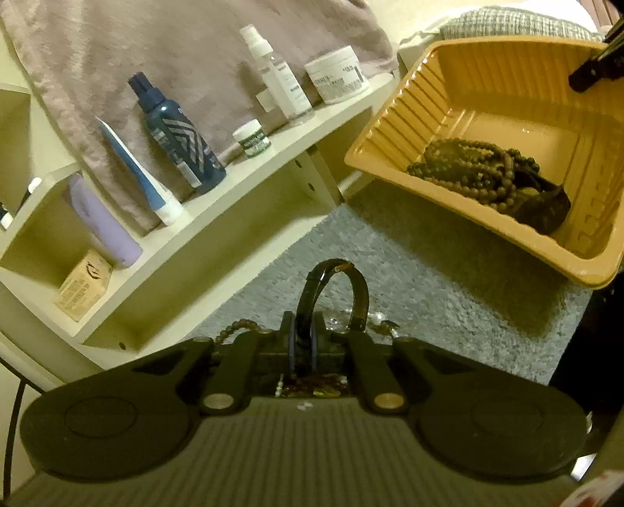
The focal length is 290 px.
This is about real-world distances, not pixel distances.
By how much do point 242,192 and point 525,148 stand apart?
0.901 ft

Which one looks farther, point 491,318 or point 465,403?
point 491,318

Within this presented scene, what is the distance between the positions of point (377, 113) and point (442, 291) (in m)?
0.20

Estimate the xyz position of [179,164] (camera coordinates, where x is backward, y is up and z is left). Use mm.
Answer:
(-268, 83, 127)

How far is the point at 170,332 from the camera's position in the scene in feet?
1.05

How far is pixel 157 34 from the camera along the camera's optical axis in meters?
0.22

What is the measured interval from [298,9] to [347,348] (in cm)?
38.0

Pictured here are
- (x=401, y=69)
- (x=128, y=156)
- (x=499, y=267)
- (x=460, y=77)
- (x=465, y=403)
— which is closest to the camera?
(x=465, y=403)

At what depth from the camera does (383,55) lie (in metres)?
0.35

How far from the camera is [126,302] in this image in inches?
13.22

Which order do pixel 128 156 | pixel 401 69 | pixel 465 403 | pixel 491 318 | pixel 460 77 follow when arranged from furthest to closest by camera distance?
1. pixel 401 69
2. pixel 460 77
3. pixel 128 156
4. pixel 491 318
5. pixel 465 403

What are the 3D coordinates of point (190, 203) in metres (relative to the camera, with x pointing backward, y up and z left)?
(-0.293, 0.046, 0.123)

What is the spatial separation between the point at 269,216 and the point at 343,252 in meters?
0.15

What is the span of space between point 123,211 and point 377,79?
1.122 feet

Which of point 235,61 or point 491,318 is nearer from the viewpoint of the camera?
point 491,318

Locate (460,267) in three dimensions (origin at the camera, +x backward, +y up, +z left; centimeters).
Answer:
(-19.1, -1.6, -11.3)

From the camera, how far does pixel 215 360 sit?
84 millimetres

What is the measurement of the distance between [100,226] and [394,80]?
0.36 m

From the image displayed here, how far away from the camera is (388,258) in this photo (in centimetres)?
23.4

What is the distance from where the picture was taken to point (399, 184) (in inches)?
8.59

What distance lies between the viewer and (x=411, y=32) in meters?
0.40

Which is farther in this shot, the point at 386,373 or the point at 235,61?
the point at 235,61

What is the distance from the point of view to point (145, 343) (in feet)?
1.08
